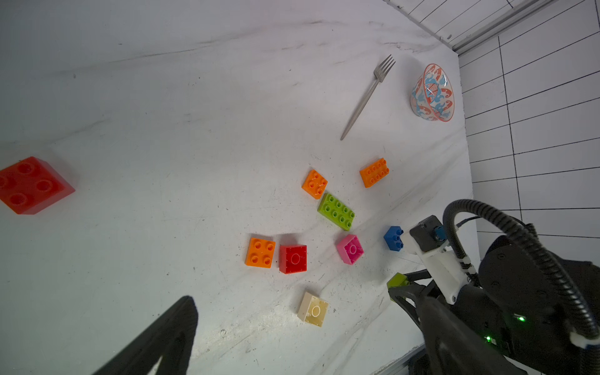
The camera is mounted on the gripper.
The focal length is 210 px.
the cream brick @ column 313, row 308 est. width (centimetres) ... 3.8
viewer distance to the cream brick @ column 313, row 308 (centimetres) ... 28.6
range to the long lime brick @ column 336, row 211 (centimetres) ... 33.1
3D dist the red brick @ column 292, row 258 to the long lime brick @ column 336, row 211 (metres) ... 0.098
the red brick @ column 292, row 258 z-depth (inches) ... 11.1
